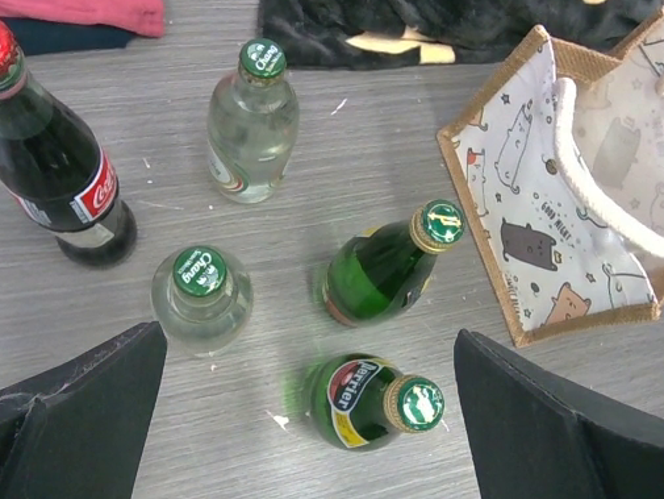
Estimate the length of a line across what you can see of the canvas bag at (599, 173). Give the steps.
Physical span ≈ 19.8 cm
Opposite edges: (583, 48), (619, 321)
Span in the image = sqrt((619 - 583)^2 + (321 - 48)^2) = 275 px
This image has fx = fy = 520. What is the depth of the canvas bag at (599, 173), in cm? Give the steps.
Depth = focal length * physical span / span in the image = 520 * 19.8 / 275 = 37.4 cm
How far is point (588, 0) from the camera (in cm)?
49.0
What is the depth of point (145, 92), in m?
0.460
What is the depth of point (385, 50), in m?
0.506
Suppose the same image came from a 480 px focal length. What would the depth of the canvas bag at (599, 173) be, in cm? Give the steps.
Depth = focal length * physical span / span in the image = 480 * 19.8 / 275 = 34.6 cm
